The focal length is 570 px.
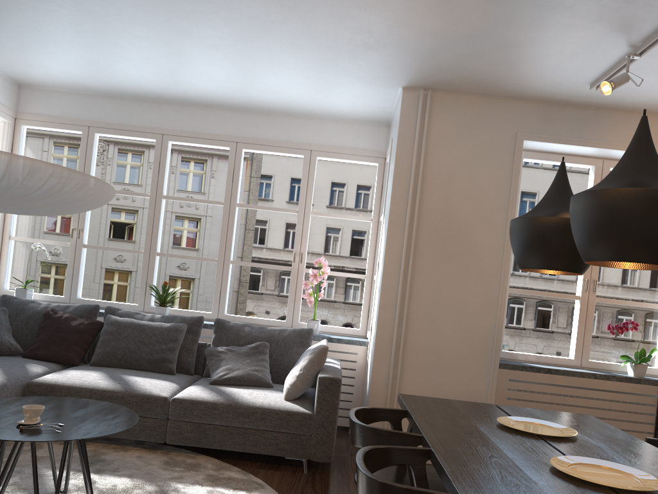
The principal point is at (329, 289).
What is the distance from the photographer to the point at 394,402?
4.25 m

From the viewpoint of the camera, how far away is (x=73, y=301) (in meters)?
5.25

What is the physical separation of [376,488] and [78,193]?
2.05m

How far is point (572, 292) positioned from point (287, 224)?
28.8 m

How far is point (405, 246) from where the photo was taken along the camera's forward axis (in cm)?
424

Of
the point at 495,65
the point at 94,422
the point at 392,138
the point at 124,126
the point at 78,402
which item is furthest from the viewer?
the point at 124,126

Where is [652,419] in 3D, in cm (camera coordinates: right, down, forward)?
(242, 97, 425)

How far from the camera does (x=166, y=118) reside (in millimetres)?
5254

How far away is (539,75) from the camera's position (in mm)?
3789

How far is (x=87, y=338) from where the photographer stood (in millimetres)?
4447

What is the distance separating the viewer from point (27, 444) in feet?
12.0

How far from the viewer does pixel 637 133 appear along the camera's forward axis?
1941 millimetres

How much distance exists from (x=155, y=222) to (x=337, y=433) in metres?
2.53

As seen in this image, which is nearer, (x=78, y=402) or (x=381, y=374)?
(x=78, y=402)

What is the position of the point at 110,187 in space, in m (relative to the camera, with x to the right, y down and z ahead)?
(-1.15, -0.54, 2.98)

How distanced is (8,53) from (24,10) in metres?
1.00

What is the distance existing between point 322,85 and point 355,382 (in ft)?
8.04

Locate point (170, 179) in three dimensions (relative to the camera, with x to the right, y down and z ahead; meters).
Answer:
(-16.94, -11.82, 60.77)

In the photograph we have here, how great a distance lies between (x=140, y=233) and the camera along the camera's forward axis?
6083 cm

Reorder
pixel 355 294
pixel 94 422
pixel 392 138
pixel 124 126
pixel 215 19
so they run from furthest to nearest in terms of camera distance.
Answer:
pixel 355 294 → pixel 124 126 → pixel 392 138 → pixel 215 19 → pixel 94 422

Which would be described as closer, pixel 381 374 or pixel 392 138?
pixel 381 374

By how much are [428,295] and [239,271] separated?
56386mm

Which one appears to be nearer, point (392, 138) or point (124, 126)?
point (392, 138)
